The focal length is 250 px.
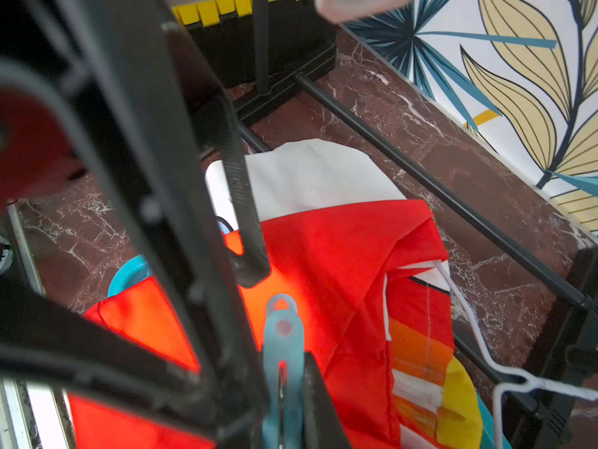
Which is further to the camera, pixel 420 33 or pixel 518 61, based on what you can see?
pixel 420 33

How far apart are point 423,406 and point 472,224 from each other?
0.305 metres

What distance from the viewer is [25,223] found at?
335 mm

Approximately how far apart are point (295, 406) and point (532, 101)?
58.4 cm

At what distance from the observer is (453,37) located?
1.569 feet

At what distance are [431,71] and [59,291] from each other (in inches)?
28.73

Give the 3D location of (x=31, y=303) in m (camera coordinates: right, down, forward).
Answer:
(-0.049, 0.014, 0.043)

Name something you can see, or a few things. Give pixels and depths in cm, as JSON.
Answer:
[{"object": "teal clothespin", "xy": [282, 350], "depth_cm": 7.3}]

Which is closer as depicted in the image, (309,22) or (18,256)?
(18,256)

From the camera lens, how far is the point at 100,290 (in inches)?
12.44

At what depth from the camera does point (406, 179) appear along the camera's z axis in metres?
0.446

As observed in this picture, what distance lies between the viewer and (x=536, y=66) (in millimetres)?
418

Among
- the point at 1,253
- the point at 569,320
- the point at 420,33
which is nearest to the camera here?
the point at 1,253

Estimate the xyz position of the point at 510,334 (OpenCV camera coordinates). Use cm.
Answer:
(28.4, 13.8, 36.4)

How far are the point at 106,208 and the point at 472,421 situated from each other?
0.477 metres

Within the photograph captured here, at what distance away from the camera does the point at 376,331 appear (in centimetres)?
16.3

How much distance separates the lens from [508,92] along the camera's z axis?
1.510 feet

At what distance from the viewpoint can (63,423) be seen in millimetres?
261
